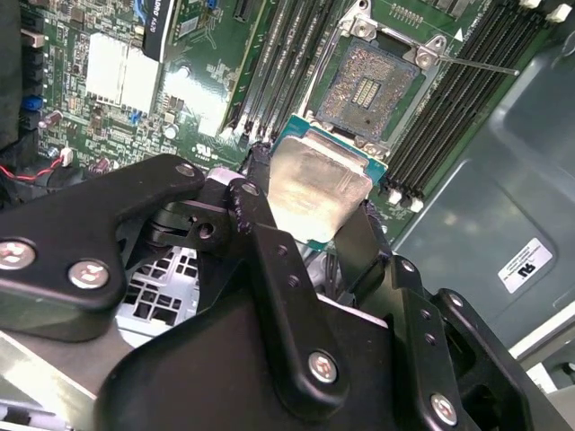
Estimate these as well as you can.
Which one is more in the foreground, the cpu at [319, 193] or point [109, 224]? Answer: point [109, 224]
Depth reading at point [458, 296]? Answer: 11.4cm
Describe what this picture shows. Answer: A black robotic gripper holds a processor with a silver metal lid near an open socket on a green computer motherboard, with memory slots on both sides of the socket and a grey metal surface to the right.
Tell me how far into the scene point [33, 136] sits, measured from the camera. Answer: 26.6cm
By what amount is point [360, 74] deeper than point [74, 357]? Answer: 18.2cm
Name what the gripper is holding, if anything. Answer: A computer processor (CPU)
